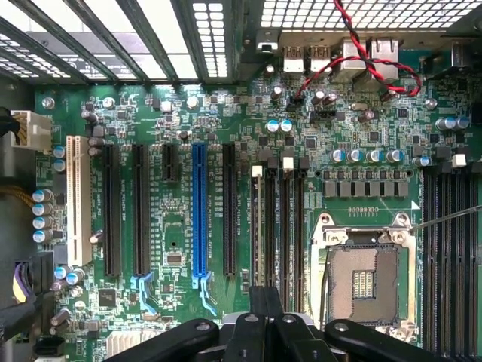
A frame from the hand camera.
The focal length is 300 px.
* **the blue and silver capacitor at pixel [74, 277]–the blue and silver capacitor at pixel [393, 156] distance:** 23.4 cm
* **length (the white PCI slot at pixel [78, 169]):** 8.5 cm
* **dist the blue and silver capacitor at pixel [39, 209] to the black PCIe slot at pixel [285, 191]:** 16.8 cm
